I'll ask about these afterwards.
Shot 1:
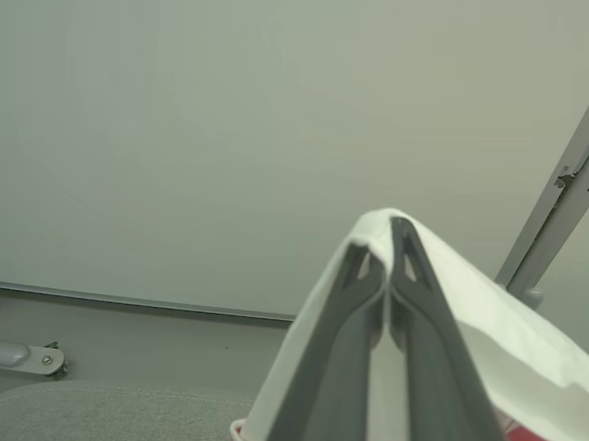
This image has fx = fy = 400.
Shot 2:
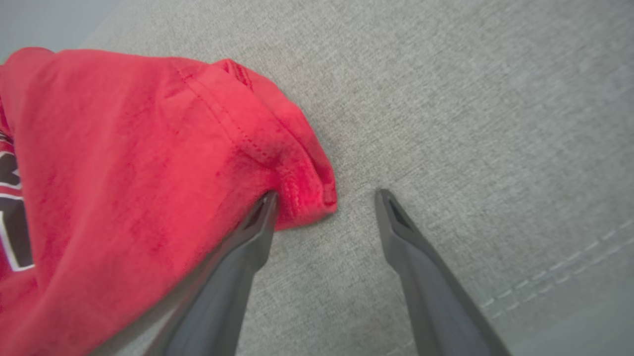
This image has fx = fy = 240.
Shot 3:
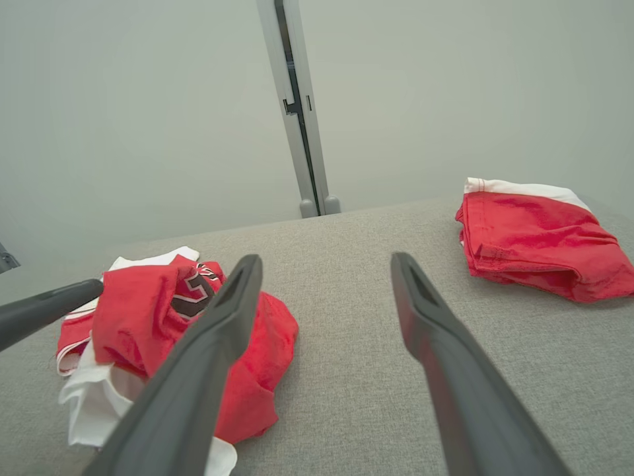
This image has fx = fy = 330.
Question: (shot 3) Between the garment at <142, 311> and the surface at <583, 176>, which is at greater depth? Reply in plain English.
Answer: The surface at <583, 176>, I'd say.

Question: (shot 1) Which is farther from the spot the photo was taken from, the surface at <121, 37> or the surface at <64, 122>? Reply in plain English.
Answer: The surface at <64, 122>.

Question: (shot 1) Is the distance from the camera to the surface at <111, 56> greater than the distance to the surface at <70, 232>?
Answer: no

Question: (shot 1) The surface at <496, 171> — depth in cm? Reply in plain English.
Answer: Roughly 51.9 centimeters from the viewpoint.

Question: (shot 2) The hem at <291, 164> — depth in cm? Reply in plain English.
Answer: Around 9.4 centimeters.

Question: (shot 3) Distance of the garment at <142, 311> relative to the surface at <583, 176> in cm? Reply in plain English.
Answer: Just about 102.5 centimeters.

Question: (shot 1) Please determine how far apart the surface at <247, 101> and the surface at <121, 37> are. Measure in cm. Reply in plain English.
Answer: Looks like 15.6 centimeters.

